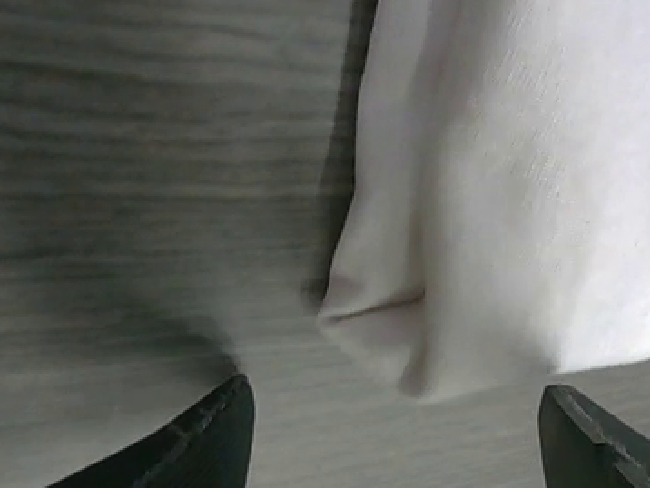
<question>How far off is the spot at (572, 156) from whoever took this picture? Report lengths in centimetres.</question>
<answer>12.3 centimetres.</answer>
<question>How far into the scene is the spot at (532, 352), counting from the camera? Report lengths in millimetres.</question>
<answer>138 millimetres.</answer>
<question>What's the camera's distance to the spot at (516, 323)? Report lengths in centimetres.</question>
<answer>13.5 centimetres.</answer>
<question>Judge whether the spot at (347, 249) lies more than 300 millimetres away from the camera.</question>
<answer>Nope.</answer>
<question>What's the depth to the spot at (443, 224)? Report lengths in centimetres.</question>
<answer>12.7 centimetres.</answer>
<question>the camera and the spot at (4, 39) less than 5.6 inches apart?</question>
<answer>Yep.</answer>
